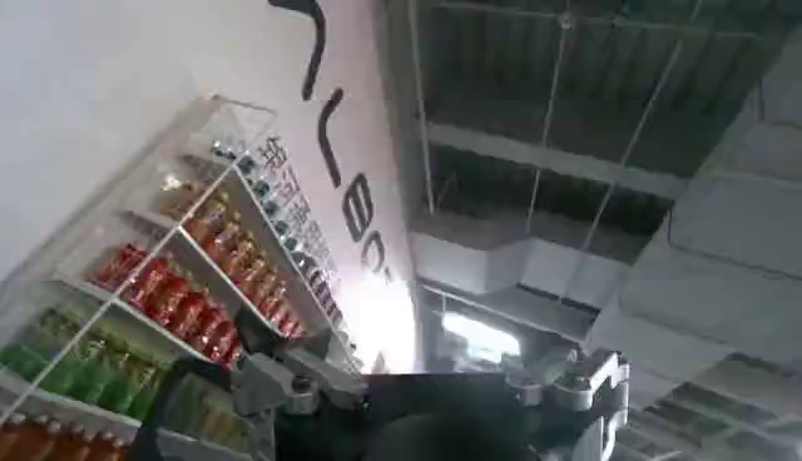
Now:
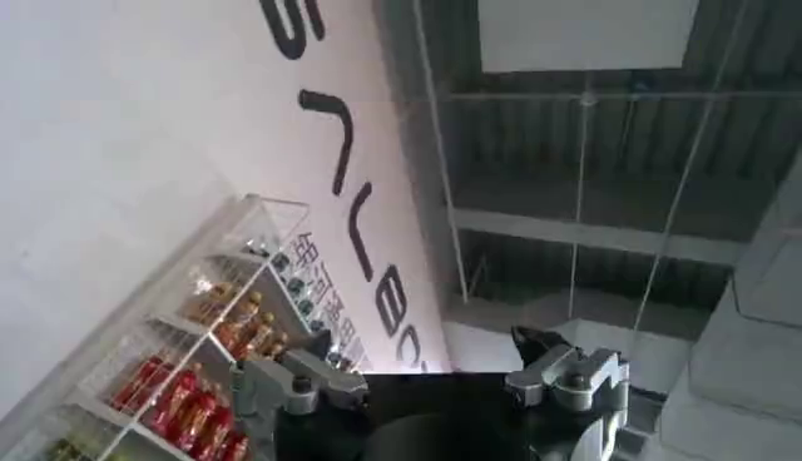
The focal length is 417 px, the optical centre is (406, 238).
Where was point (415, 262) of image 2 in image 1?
[384, 172]
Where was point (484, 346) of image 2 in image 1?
[445, 260]
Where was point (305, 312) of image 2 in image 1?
[270, 213]
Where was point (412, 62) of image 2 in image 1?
out of view
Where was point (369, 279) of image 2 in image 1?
[336, 186]
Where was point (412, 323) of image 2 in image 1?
[378, 230]
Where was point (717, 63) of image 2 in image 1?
out of view
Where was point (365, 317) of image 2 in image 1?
[331, 221]
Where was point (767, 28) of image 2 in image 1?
out of view
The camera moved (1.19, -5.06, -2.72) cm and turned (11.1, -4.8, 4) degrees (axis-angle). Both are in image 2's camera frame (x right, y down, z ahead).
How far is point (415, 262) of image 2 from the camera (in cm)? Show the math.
Same point in image 1: (384, 172)
Lens distortion: small
Corrected for the turn = (384, 172) rotated by (-11.1, 4.8, -4) degrees = (417, 254)
Shift in y = 254 - 262 = -8 px, too small to triangulate
Depth by eye ≈ 231.1 cm
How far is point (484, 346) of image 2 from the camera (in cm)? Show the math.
Same point in image 1: (445, 260)
Lens distortion: small
Corrected for the turn = (445, 260) rotated by (-11.1, 4.8, -4) degrees = (487, 339)
Shift in y = 339 - 346 = -7 px, too small to triangulate
Depth by eye ≈ 288.0 cm
